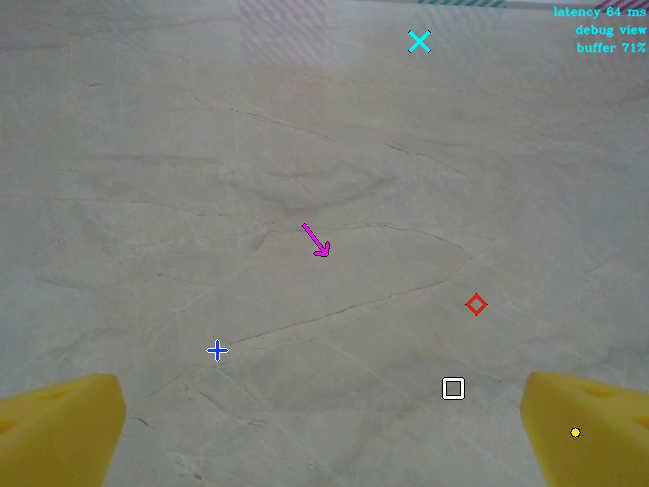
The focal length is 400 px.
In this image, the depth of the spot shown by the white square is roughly 15.1 centimetres.
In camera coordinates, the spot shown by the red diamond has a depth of 17.4 centimetres.
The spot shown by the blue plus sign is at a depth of 15.6 centimetres.
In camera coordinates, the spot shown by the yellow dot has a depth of 7.5 centimetres.
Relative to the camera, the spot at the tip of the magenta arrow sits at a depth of 18.7 centimetres.
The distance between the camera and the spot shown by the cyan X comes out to 32.3 centimetres.
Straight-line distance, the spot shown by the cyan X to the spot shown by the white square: 28.2 centimetres.
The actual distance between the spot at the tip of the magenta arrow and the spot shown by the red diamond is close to 7.0 centimetres.
